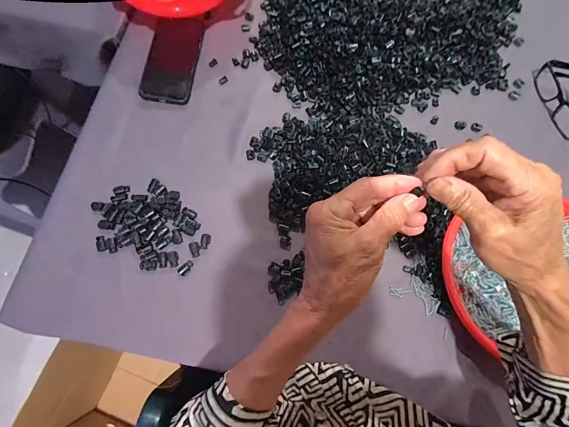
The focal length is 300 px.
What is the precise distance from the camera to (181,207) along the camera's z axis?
0.427 m

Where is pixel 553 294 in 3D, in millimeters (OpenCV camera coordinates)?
(183, 55, 206)

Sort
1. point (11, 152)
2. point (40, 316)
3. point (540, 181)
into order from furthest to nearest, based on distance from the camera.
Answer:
point (11, 152) > point (40, 316) > point (540, 181)

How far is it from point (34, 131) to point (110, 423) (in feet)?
2.430

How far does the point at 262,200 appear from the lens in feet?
1.431

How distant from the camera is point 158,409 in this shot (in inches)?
15.46

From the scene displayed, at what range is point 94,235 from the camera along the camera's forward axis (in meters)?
0.409

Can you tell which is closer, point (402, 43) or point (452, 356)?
point (452, 356)

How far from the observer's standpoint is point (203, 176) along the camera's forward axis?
44.3 centimetres

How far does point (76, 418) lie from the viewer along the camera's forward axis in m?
0.699

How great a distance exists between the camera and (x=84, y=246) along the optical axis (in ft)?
1.318

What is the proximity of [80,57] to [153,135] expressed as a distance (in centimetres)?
26.5

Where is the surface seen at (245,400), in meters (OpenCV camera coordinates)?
(-0.029, 0.143, 0.231)

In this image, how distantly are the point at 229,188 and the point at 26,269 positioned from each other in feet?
0.912

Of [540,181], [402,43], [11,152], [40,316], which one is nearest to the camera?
[540,181]

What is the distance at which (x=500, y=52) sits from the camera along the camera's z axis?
51.7cm

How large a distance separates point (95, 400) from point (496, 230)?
0.948m

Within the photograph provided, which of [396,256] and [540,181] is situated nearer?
[540,181]

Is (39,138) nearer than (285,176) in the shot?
No

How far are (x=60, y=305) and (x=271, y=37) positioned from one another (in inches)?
19.46

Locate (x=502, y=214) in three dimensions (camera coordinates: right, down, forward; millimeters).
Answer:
(140, 0, 194)

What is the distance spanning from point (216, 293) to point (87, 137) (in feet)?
0.969

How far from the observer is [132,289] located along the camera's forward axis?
1.293 feet
